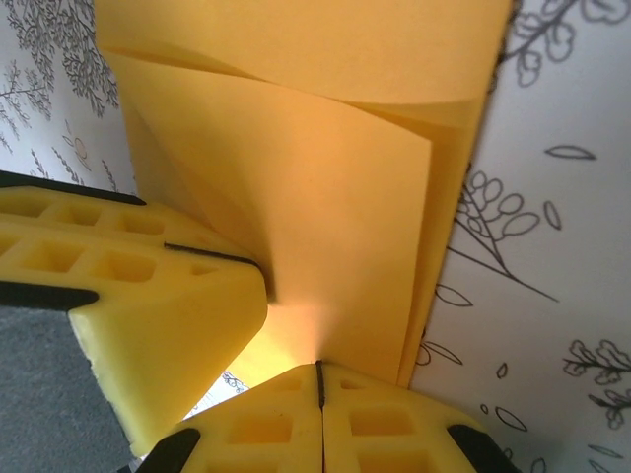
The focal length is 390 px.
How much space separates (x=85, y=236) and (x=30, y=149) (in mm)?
131

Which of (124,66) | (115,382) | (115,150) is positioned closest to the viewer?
(115,382)

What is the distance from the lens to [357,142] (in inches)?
2.42

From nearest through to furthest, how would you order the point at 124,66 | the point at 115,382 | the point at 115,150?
the point at 115,382 → the point at 124,66 → the point at 115,150

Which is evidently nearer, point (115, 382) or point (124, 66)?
point (115, 382)

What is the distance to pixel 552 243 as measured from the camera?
5.0 centimetres

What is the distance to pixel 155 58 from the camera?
0.086 m

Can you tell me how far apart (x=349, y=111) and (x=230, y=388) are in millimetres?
107

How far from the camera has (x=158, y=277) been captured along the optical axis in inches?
2.82

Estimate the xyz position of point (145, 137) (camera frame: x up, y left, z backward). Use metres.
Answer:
(0.026, 0.046, -0.102)

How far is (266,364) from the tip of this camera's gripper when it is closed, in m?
0.019

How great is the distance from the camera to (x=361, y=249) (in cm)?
6.9

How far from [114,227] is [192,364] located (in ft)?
0.115

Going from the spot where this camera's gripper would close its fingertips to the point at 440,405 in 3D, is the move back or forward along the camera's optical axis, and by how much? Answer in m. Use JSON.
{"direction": "back", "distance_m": 0.025}

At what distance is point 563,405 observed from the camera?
0.188ft

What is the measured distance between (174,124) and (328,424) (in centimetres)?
7.2

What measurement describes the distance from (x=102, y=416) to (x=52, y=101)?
11.8 centimetres

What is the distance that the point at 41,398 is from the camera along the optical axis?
6.1 cm

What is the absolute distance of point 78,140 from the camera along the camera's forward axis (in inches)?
5.22

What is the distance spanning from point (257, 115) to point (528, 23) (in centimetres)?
4.6

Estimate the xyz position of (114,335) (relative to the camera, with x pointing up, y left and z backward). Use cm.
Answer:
(-1.6, 3.2, -6.0)

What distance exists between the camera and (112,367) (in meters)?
0.062

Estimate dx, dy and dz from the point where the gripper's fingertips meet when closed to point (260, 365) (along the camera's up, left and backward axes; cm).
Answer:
(0.0, 1.7, -1.4)

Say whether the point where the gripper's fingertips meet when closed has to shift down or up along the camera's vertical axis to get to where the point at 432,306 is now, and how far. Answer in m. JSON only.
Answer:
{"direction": "up", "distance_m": 0.024}

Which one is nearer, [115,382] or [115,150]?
[115,382]

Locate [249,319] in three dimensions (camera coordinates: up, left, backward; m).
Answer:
(-0.019, 0.015, -0.087)

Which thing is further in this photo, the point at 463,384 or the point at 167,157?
the point at 167,157
